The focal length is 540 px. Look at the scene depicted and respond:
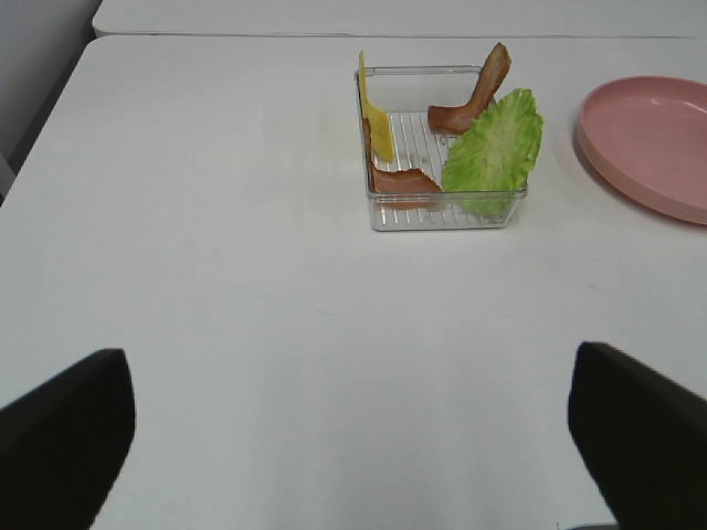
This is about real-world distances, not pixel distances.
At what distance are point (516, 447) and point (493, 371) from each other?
0.178ft

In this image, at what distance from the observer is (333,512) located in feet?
1.070

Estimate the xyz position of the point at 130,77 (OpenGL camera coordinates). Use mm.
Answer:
(-247, 183, -615)

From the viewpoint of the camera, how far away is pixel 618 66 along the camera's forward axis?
0.660 metres

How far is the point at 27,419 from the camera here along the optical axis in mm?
87

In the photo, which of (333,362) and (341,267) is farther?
(341,267)

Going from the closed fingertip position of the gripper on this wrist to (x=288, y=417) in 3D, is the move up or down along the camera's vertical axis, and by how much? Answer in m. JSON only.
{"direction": "down", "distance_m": 0.086}

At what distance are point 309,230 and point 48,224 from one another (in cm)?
22.3

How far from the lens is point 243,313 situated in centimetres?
41.7

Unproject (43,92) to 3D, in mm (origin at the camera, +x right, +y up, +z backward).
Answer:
(-362, 175, -648)

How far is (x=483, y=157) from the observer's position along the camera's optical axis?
0.506 m

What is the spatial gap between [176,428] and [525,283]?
0.284m

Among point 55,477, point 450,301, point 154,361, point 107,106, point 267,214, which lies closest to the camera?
point 55,477

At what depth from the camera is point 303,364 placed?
390 mm

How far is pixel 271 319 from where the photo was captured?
1.360 feet

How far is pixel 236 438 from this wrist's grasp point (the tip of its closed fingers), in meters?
0.263

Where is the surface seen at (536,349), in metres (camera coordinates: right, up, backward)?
(0.136, -0.080, -0.404)

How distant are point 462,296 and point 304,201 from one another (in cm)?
16.7

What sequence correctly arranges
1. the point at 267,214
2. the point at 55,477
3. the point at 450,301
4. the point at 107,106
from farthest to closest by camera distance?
1. the point at 107,106
2. the point at 267,214
3. the point at 450,301
4. the point at 55,477

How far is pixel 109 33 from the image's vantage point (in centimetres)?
68.3

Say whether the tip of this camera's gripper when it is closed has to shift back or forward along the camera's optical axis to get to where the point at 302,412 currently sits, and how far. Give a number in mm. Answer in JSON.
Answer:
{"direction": "forward", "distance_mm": 246}

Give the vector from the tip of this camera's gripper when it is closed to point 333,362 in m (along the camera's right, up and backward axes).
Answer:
(-0.013, -0.056, -0.271)

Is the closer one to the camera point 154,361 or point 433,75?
point 154,361

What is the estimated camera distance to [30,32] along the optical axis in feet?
2.060

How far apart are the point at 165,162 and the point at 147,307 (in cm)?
16.7

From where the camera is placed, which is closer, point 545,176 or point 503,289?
point 503,289

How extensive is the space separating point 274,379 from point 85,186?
268mm
